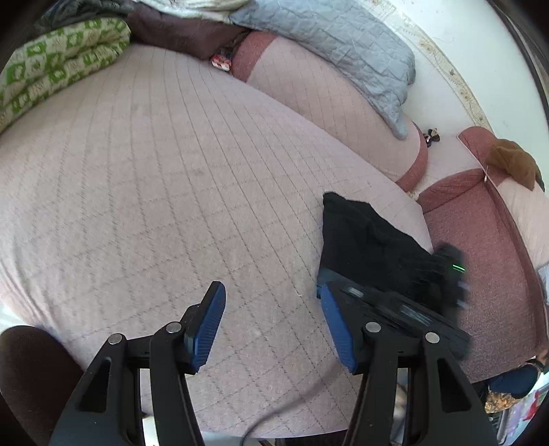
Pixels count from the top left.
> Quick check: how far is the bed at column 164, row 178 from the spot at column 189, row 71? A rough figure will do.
about 0.39m
